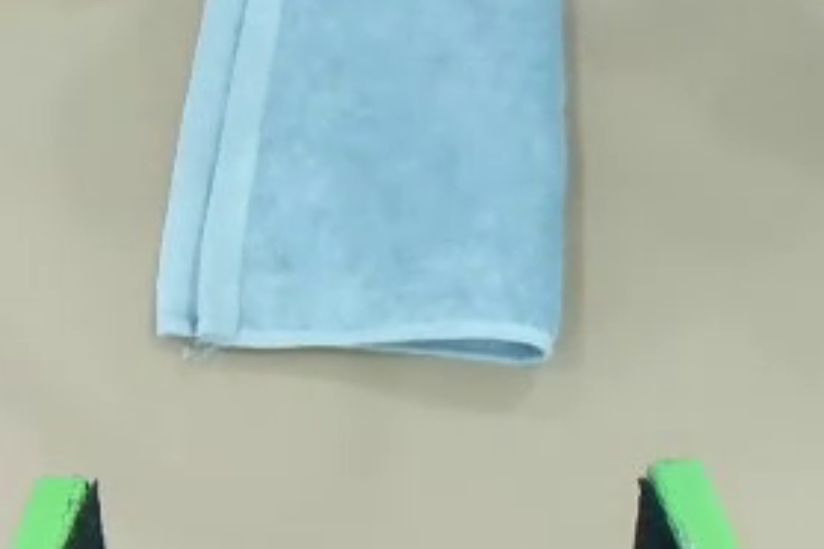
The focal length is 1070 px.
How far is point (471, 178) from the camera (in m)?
0.496
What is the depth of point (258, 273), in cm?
47.3
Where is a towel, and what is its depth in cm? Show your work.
Position in the image: (367, 181)
Edge pixels: (192, 69), (561, 88)
Span in the image = √((561 − 192)² + (88 − 69)²) = 369 px
Real span ≈ 18.0 cm
Depth = focal length × real span ÷ span in the image = 1070 × 18.0 ÷ 369 = 52.2 cm
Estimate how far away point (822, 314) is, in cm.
47.6
